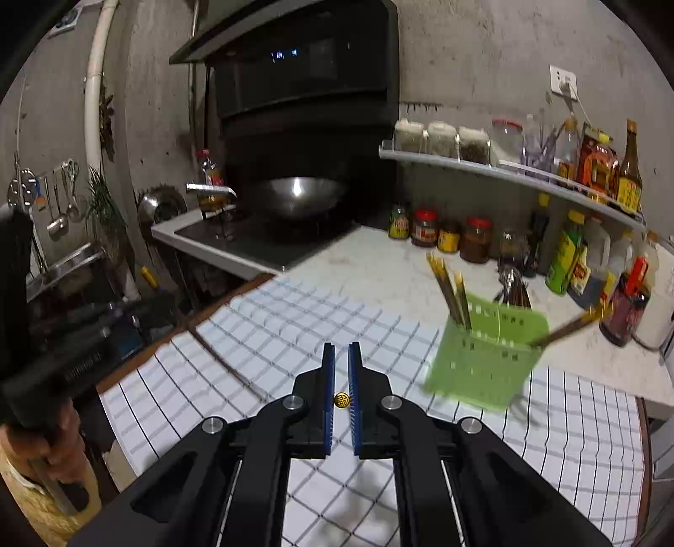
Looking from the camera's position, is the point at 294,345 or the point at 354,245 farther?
the point at 354,245

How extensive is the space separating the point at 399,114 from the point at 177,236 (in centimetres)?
97.6

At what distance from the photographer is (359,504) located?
209 mm

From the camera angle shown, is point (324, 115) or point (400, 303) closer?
point (400, 303)

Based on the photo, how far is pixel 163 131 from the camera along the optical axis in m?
1.008

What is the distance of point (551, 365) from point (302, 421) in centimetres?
50.3

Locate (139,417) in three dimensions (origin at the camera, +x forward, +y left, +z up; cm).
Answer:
(26.9, 30.5, -19.7)

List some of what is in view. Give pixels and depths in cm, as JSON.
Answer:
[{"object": "holder", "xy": [484, 362], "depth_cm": 27.2}]

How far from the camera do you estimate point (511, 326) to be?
0.310 meters

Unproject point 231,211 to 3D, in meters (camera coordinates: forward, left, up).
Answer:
(1.033, 0.476, 0.335)

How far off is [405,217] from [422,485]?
0.805m

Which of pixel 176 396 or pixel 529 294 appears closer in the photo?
pixel 176 396

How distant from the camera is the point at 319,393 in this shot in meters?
0.086

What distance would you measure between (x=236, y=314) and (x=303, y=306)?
136mm

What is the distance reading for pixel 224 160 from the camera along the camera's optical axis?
115.4cm

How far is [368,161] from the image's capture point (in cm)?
78.6

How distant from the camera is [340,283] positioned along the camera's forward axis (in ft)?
1.983

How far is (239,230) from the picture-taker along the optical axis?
0.898m
